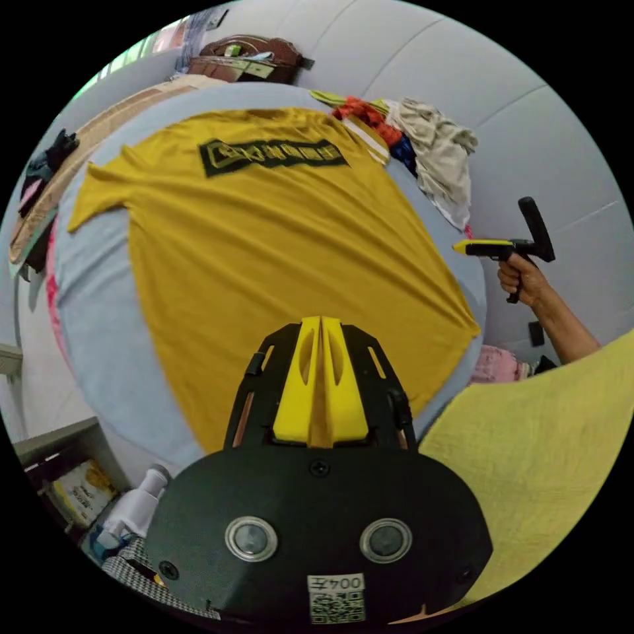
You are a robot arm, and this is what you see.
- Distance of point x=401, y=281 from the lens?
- That's 31.3 cm.
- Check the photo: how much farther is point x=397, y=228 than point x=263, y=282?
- Estimated 12.2 cm.
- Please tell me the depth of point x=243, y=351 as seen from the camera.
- 19.8 cm from the camera.
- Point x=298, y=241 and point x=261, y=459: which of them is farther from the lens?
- Point x=298, y=241 is further away.
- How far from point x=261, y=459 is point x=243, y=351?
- Estimated: 16.6 cm.
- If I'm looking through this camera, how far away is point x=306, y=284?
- Maybe 24.2 cm.
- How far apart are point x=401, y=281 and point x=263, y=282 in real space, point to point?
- Straight line: 23.7 cm.
